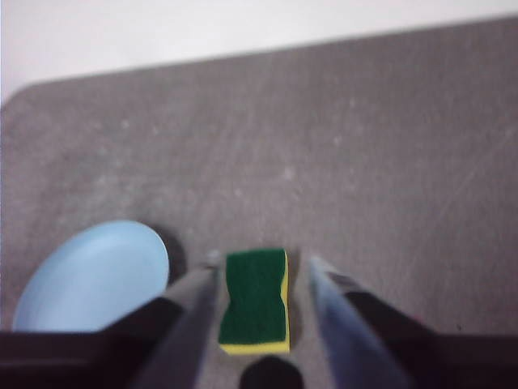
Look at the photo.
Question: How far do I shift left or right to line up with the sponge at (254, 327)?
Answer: Left by 0.4 in

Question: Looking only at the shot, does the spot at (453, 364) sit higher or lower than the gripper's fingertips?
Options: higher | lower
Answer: lower

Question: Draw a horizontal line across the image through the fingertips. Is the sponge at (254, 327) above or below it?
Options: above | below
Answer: below

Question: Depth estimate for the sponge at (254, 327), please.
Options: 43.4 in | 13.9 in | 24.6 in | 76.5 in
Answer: 13.9 in

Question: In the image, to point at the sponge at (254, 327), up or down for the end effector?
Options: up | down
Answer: down

